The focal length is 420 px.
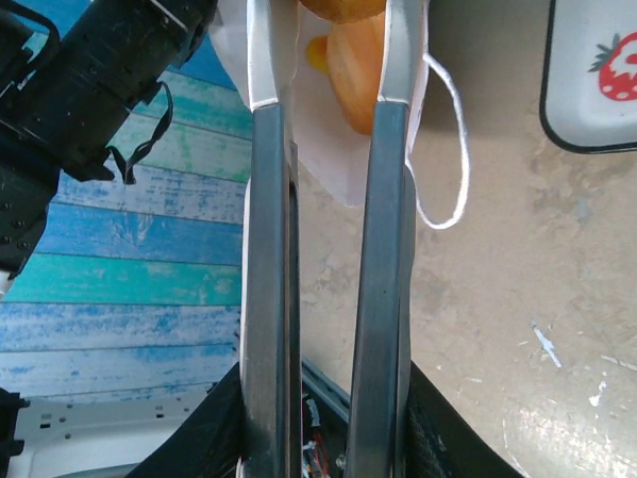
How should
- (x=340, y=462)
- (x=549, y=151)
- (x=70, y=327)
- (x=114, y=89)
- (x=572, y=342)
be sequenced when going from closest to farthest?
(x=114, y=89)
(x=572, y=342)
(x=549, y=151)
(x=340, y=462)
(x=70, y=327)

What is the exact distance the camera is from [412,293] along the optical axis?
1.445 feet

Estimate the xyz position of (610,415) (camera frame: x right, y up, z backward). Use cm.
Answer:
(19.3, -11.6, -27.3)

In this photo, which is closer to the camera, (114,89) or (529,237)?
(114,89)

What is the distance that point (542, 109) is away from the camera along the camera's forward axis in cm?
31.2

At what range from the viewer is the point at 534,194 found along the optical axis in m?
0.332

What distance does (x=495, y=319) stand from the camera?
35.2cm

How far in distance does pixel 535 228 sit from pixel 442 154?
12.7 centimetres

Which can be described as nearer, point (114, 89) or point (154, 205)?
point (114, 89)

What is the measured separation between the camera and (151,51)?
266 mm

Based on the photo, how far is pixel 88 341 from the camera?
70.1 centimetres

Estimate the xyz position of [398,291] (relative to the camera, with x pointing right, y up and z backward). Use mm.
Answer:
(15, -10, -78)

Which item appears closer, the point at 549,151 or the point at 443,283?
the point at 549,151

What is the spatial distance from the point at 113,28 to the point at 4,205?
0.419 ft

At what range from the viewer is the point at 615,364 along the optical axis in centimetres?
27.4

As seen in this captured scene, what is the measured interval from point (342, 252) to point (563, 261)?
0.933 feet

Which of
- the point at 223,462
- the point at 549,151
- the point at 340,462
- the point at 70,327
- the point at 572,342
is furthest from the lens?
the point at 70,327

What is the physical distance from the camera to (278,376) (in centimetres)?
7.7

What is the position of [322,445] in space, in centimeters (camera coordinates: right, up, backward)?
(0.6, -26.6, -53.6)

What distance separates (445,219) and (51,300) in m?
0.618

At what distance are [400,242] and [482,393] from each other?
1.083 ft

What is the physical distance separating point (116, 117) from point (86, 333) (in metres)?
0.553

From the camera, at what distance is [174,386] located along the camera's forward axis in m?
0.796
